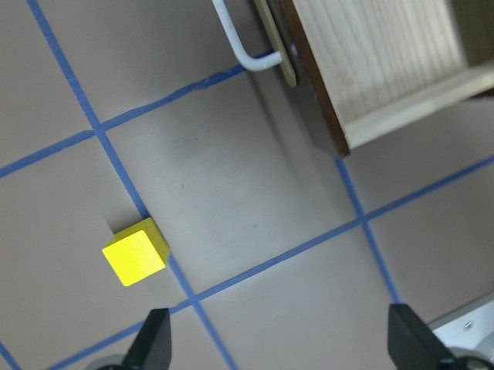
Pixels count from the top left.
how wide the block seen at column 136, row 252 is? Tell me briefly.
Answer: 67 mm or so.
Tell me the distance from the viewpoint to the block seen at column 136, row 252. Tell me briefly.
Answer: 385 mm, roughly.
